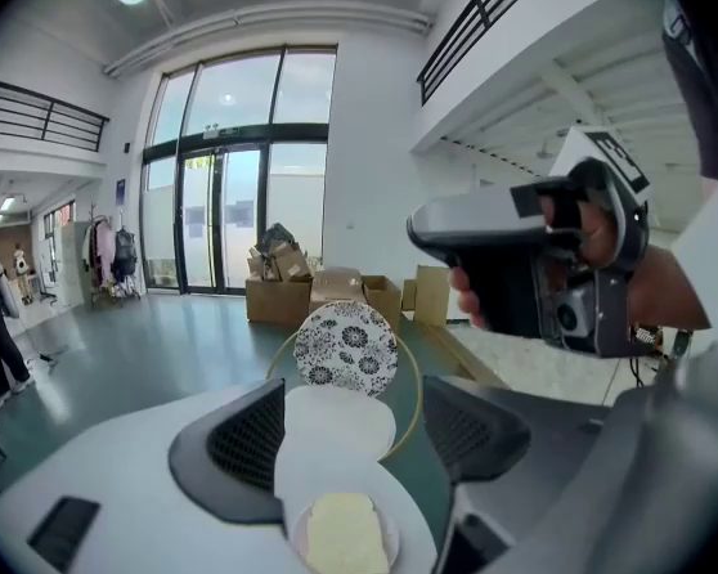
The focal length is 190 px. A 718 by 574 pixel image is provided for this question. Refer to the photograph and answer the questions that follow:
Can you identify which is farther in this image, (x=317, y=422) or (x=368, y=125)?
(x=368, y=125)

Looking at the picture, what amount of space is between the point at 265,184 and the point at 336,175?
110.6cm

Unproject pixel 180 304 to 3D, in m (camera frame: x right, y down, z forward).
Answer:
(-2.767, 0.280, 2.345)

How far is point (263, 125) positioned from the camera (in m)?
2.231

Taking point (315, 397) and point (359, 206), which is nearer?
point (315, 397)

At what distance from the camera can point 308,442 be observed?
19.03 inches

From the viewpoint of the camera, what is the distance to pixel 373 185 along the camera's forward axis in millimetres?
2503

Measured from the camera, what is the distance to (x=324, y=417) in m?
0.575

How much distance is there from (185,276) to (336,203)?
2916mm

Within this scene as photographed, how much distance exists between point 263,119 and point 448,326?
14.726 ft

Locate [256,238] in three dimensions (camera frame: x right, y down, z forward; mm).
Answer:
(-1586, -755, 2739)

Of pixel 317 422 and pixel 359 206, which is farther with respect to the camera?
pixel 359 206

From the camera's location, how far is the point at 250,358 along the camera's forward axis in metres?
1.524

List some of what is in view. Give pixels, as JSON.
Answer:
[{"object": "small plate", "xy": [301, 539]}]

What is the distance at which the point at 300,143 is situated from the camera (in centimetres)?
245.3

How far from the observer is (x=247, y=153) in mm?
2374

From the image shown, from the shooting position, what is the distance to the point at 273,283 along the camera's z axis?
209.1cm

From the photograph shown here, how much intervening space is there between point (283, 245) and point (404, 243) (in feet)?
5.484
